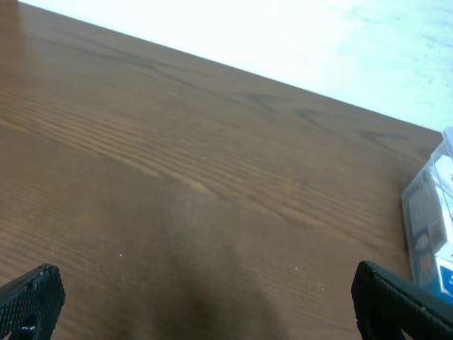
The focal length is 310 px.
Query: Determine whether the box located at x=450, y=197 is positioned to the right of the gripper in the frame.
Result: Yes
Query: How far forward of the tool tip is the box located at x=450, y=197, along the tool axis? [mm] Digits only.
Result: 197
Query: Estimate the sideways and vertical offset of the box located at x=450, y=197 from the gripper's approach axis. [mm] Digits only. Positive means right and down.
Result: (256, 90)
